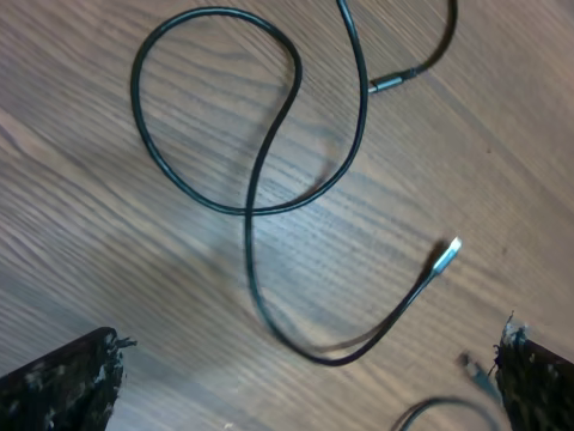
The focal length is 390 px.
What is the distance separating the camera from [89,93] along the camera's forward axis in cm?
23.9

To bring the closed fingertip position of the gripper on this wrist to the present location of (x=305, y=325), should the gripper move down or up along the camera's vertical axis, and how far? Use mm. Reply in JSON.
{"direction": "down", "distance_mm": 42}

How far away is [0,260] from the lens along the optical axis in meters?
0.225

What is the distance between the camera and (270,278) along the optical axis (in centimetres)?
26.4

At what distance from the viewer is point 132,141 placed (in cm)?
24.5

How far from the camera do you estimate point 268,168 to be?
26.6cm

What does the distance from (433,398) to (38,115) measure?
0.331 m

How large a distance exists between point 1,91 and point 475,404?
393 mm

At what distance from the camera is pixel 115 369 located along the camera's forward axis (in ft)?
0.320

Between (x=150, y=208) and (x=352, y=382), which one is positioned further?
(x=352, y=382)

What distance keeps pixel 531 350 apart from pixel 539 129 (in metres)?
0.326

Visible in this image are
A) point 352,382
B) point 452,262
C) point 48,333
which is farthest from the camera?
point 452,262

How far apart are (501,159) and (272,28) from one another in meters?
0.217

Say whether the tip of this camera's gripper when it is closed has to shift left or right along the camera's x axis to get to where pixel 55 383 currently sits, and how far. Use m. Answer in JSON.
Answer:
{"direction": "left", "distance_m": 0.049}

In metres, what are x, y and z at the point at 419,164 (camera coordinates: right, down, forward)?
(0.104, -0.040, 0.298)

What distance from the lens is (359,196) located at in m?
0.283

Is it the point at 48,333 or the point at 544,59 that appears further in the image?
the point at 544,59

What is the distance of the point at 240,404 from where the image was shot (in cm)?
25.6

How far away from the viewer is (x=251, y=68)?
0.265 meters

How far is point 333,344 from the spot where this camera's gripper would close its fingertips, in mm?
190

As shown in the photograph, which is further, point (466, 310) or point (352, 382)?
point (466, 310)

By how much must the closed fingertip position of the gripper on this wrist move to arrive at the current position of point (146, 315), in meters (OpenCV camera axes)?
(-0.091, 0.027, 0.148)

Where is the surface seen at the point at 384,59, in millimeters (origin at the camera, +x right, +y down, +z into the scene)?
(75, -120, 292)

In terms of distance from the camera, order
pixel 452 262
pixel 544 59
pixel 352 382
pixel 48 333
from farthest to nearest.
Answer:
pixel 544 59 > pixel 452 262 > pixel 352 382 > pixel 48 333

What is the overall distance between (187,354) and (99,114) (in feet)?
0.513

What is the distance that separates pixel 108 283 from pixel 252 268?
0.284 ft

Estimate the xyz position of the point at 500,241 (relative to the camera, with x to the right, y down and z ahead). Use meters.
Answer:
(0.182, 0.022, 0.316)
